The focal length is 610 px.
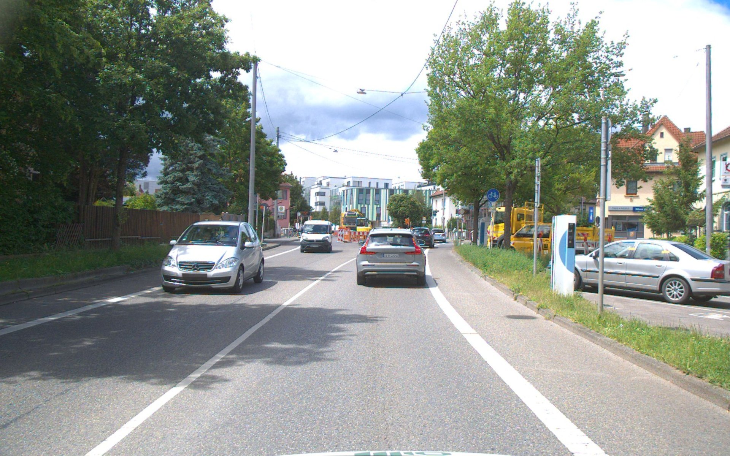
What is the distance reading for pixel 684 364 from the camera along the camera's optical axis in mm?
6484

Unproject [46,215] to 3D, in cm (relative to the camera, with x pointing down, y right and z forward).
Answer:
(-28, -1124, 2130)

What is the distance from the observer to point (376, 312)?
11102 mm

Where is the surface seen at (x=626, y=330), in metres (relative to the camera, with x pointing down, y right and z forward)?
(1.39, 3.50, 8.40)

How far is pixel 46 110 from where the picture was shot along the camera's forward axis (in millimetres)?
17135

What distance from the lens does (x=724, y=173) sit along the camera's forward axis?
35921 mm

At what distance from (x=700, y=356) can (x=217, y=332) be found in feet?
20.3

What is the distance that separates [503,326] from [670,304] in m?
6.38

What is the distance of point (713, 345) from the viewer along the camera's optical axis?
286 inches

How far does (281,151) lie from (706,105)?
114ft

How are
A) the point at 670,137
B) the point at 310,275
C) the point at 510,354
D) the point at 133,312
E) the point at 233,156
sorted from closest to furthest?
the point at 510,354
the point at 133,312
the point at 310,275
the point at 233,156
the point at 670,137

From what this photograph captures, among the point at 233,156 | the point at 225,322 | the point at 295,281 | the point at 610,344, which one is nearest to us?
the point at 610,344

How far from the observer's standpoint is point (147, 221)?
96.0 ft

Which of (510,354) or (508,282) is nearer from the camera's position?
(510,354)

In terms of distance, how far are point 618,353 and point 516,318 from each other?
3.02 meters

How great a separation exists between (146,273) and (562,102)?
14899 mm

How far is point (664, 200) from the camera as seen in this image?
3757 cm

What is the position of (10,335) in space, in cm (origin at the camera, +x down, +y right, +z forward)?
(146, -494, 842)

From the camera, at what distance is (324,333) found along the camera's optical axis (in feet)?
29.3

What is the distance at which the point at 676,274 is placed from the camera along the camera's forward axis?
48.7 ft

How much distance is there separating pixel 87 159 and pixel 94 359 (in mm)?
17166

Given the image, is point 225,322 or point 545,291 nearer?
point 225,322

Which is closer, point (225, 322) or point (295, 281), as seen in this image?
point (225, 322)
